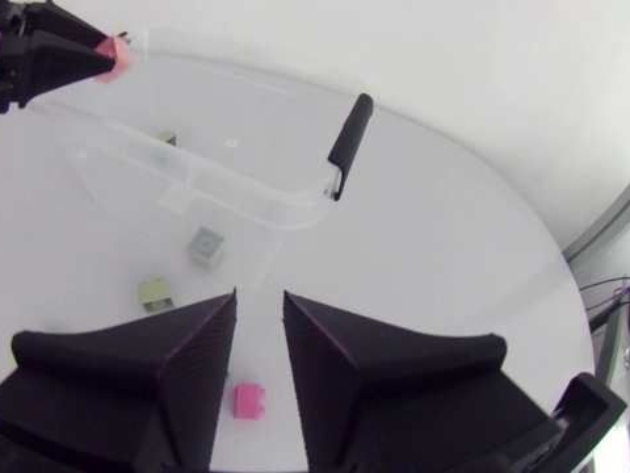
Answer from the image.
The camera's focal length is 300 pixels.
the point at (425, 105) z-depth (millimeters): 571
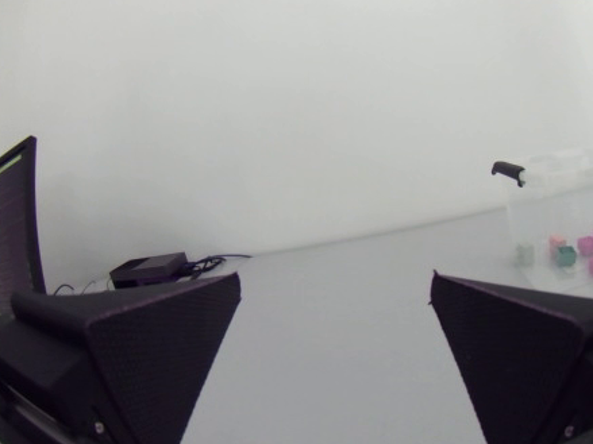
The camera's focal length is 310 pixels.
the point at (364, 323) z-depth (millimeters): 413
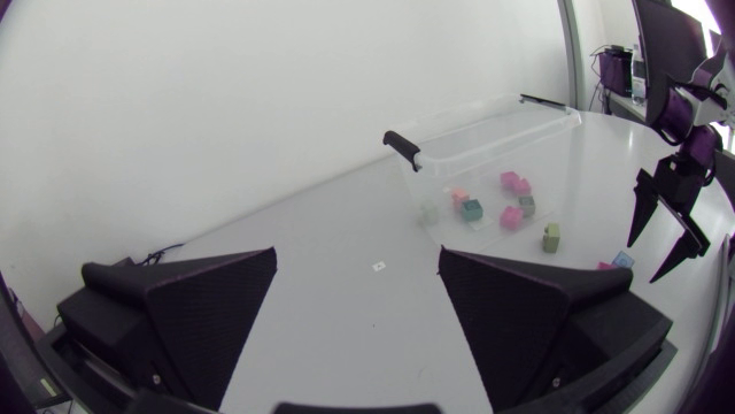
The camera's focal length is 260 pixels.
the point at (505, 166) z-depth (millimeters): 277
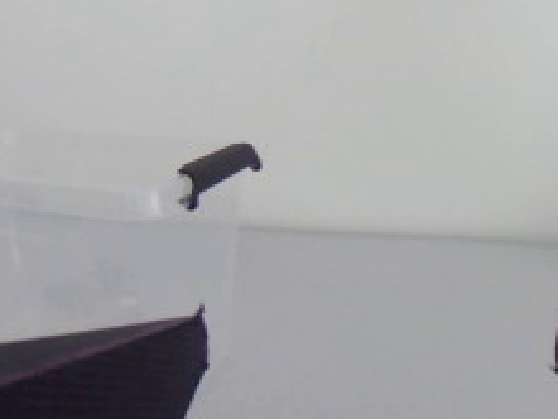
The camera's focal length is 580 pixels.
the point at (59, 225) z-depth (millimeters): 312
